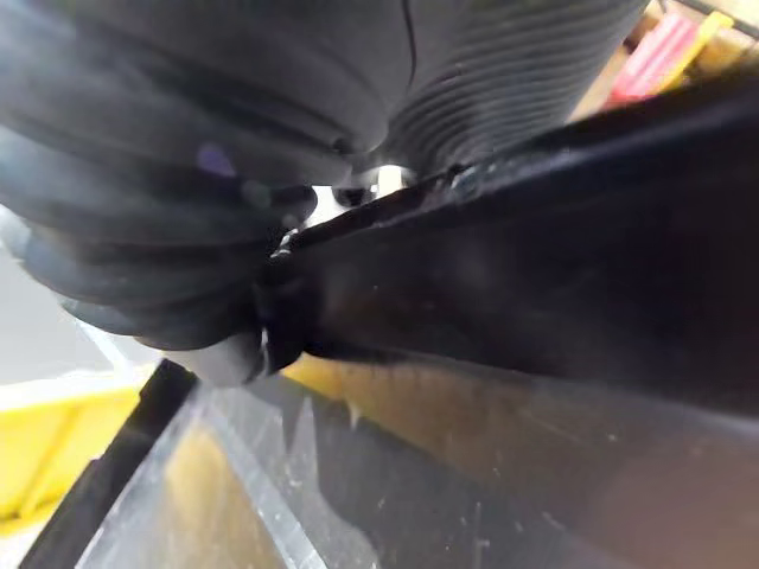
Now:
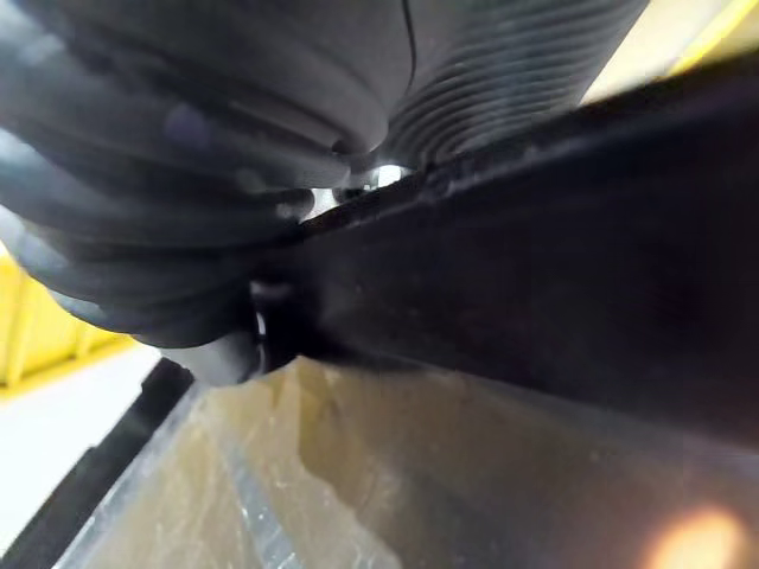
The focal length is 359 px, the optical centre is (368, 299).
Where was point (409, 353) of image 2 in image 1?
on the gripper
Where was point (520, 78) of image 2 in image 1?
on the gripper
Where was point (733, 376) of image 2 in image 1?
on the gripper
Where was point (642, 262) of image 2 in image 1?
on the gripper
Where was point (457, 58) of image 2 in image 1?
on the gripper
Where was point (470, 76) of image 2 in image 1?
on the gripper
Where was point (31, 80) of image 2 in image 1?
moved
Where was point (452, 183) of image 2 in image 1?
on the gripper
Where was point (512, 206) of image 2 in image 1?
on the gripper
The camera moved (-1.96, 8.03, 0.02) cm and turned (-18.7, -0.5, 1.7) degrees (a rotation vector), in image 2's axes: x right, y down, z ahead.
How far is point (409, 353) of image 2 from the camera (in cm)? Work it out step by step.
Same point in image 1: it moves with the camera, so can't triangulate
Depth by eye ≈ 6.6 cm
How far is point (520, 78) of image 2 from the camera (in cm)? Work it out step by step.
Same point in image 1: it moves with the camera, so can't triangulate
Depth by eye ≈ 7.5 cm
